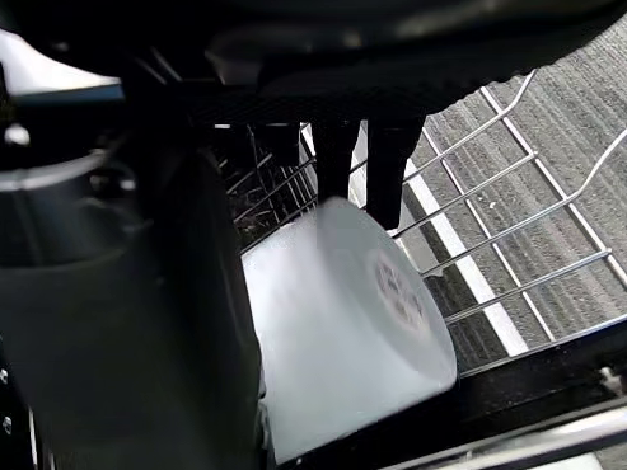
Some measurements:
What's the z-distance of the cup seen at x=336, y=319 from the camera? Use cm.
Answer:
8.9
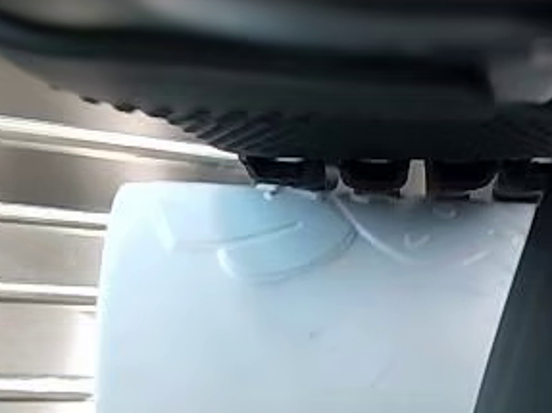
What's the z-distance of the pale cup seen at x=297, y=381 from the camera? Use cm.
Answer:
8.3
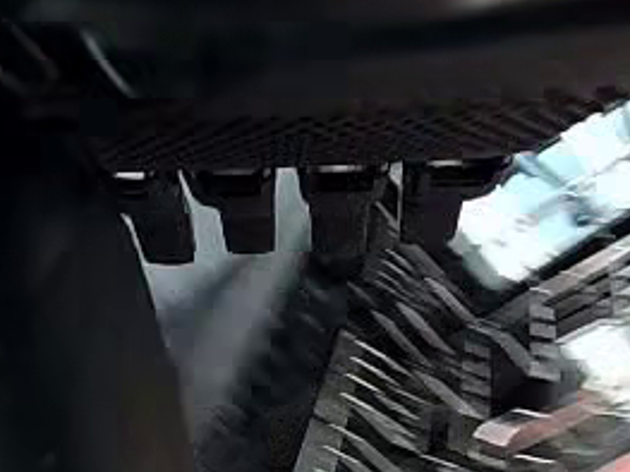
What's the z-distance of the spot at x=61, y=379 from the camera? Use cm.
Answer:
5.1
